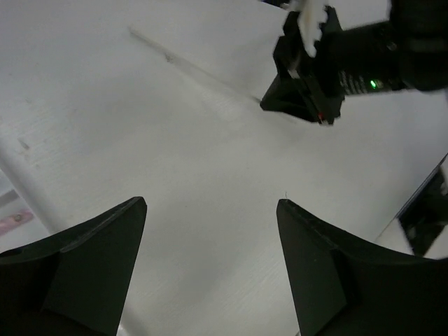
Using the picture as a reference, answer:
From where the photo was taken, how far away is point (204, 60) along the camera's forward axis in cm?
37.0

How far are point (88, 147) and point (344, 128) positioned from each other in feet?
1.379

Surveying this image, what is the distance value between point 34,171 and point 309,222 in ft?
0.927

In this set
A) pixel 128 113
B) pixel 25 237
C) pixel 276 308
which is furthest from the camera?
pixel 276 308

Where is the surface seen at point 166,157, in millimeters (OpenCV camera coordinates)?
(-67, -18, 339)

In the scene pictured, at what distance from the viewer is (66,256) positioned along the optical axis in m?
0.074

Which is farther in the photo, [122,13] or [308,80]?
[122,13]

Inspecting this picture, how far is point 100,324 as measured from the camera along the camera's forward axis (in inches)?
3.79

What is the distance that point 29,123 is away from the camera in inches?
10.84

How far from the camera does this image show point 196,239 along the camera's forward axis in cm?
35.2

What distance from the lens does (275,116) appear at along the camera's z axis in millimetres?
421

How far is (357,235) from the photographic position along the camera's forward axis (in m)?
0.495

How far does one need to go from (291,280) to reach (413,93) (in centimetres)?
66.6

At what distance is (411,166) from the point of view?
1.917 feet

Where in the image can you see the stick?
(189, 64)

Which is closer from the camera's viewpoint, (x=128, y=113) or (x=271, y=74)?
(x=128, y=113)

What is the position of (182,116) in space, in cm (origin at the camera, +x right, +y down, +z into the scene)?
(-4.9, -7.2, 35.2)

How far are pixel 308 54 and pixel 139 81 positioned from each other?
0.203m
